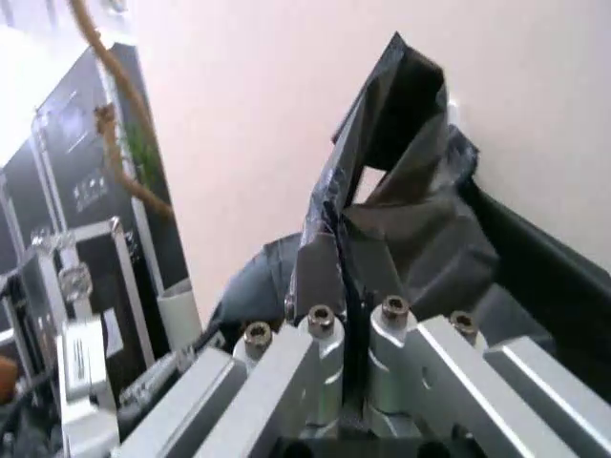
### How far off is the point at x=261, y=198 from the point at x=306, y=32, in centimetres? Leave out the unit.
23.8

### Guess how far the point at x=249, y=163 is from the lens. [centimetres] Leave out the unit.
60.7

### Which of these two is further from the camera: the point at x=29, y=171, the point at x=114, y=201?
point at x=29, y=171

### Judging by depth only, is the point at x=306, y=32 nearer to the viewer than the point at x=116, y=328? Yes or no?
yes

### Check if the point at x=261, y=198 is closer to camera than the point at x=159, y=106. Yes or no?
yes

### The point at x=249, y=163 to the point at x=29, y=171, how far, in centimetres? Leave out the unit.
208.5

